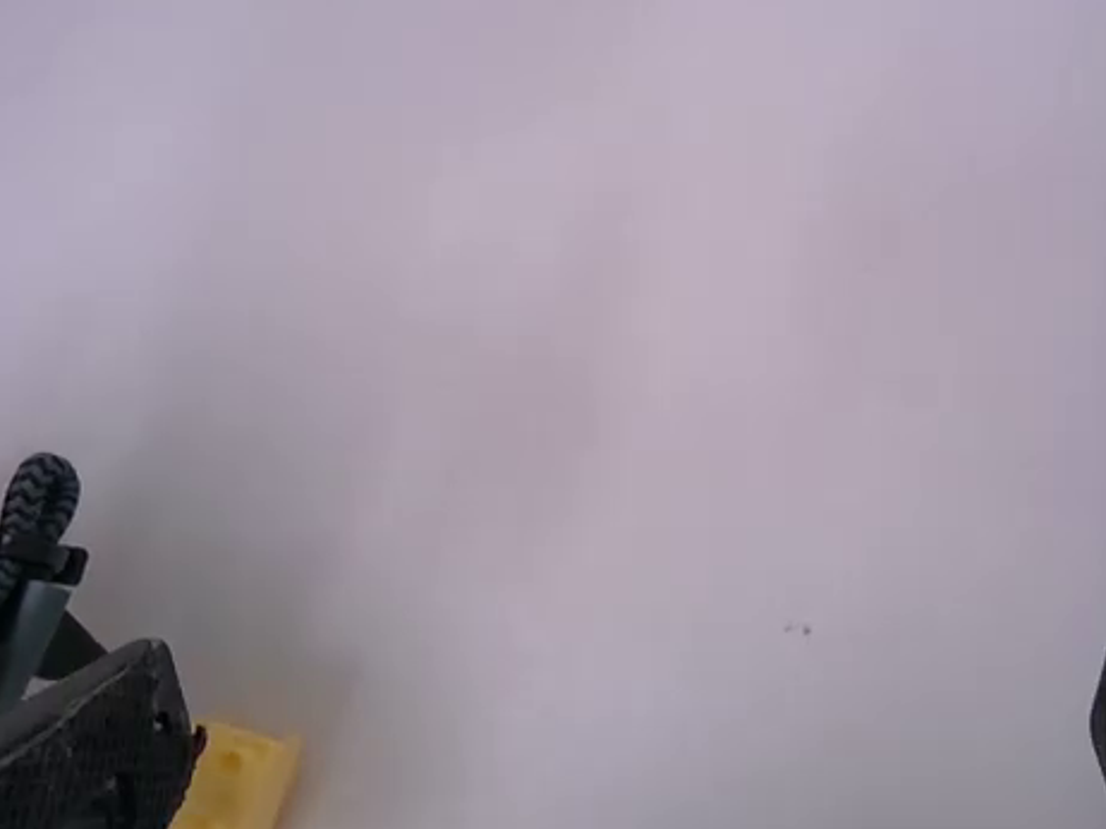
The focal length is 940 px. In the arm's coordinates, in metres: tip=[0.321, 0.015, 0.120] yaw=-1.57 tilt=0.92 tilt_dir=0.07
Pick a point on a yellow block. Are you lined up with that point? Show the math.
Yellow block: pixel (233, 803)
Going straight down, the gripper lands at: (697, 766)
Offset right in the image ≈ -0.110 m
Offset up in the image ≈ -0.010 m
Image right, in the arm's axes = (cos(yaw), sin(yaw)) = (cos(-1.57), sin(-1.57)) = (0.001, -1.000)
Image up, in the arm's axes = (-sin(yaw), cos(yaw)) = (1.000, 0.001)
Move = offset right × image right + offset up × image up = -0.110 × (0.001, -1.000) + (-0.010) × (1.000, 0.001) = (-0.010, 0.110) m
Goal = tip + move = (0.321, 0.015) + (-0.010, 0.110) = (0.311, 0.125) m
Length of the move = √((-0.010)² + 0.110²) = 0.110 m
Lined up (within 0.02 m)? 0.110 ≥ 0.02, so no
